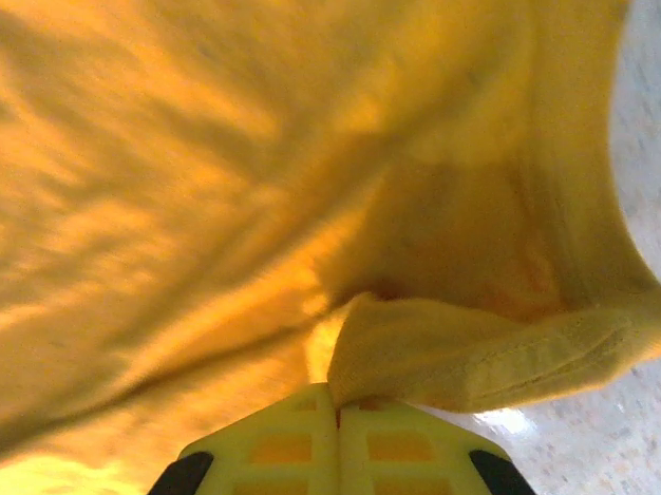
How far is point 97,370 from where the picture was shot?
0.17 meters

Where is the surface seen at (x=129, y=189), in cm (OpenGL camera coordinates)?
(-7.7, 2.2, -15.8)

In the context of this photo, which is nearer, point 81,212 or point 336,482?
point 336,482

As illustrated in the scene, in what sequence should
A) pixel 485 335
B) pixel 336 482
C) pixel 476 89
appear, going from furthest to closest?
pixel 476 89 > pixel 485 335 > pixel 336 482

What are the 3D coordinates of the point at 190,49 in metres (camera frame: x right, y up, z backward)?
(-0.050, 0.071, -0.148)

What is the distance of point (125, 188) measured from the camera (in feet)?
0.52

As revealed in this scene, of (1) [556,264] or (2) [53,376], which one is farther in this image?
(2) [53,376]

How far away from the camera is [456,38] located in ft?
0.46

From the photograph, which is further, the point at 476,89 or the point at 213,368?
the point at 213,368

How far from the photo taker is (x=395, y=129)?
14.7cm

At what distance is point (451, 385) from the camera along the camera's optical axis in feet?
0.34

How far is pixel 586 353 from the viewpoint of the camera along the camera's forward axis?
120mm

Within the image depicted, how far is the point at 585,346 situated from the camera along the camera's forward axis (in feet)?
0.40

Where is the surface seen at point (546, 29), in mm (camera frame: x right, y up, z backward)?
(73, 74, -139)

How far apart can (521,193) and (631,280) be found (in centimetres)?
4.7

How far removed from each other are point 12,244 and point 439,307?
167mm

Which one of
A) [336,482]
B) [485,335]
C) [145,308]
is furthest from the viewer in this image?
[145,308]

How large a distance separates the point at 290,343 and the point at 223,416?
0.146 feet

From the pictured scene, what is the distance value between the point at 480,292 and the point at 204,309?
10.8 centimetres

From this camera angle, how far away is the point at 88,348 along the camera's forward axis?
6.71 inches

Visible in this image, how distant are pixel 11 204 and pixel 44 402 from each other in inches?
3.36

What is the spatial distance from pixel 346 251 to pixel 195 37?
0.308 ft

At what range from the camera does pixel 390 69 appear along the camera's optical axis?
144 mm
